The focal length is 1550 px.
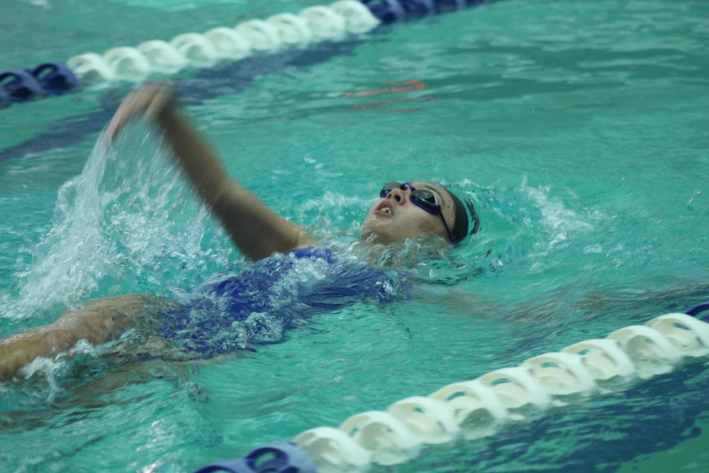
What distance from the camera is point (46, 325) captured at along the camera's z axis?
5297 millimetres

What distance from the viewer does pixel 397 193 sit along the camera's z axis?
682 centimetres

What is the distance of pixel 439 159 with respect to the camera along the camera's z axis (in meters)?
9.42

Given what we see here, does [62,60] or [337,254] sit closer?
[337,254]

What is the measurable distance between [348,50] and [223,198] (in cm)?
801

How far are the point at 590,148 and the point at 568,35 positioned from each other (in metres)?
5.09

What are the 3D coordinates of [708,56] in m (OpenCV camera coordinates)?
(2.86, -1.46, 12.54)

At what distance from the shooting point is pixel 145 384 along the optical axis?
484 centimetres

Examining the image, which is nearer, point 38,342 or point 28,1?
point 38,342

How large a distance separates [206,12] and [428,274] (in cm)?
1115

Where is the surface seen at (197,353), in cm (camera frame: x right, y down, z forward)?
(-53, 39, 523)

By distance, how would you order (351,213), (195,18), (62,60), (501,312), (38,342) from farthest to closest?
(195,18) → (62,60) → (351,213) → (501,312) → (38,342)

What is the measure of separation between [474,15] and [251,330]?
10918mm

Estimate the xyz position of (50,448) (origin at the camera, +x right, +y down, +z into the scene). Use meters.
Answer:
(-0.83, 0.58, 4.23)

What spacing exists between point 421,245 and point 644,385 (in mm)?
2032

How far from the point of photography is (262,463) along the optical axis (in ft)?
13.0

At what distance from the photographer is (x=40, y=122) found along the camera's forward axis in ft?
36.2

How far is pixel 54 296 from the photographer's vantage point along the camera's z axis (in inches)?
236

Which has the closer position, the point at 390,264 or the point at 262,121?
the point at 390,264

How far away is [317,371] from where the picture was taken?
521 cm

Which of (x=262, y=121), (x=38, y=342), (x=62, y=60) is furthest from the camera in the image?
(x=62, y=60)

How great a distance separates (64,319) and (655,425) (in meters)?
1.98

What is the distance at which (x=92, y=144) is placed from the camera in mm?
10094
